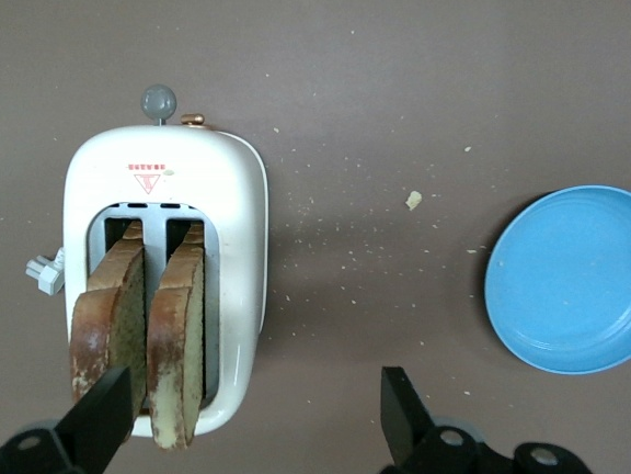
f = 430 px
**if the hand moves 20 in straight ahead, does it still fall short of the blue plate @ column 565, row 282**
No

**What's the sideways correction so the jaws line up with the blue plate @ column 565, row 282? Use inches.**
12.2 in to the right

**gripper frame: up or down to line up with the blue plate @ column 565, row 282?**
Down

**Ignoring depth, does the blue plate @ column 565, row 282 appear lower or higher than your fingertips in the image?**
Higher

